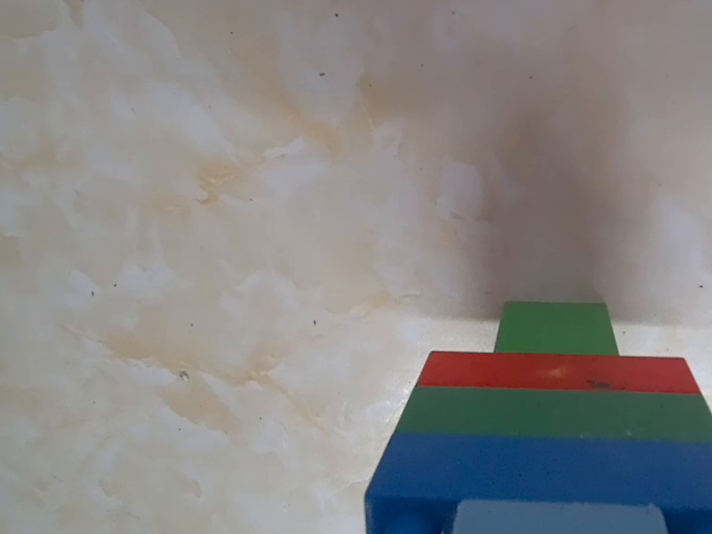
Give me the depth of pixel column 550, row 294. Around 18.1 cm.
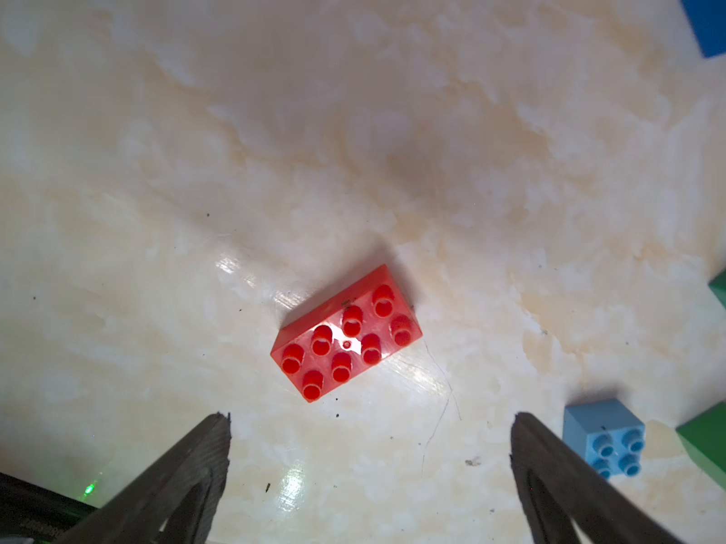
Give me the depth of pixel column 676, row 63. Around 12.2 cm.
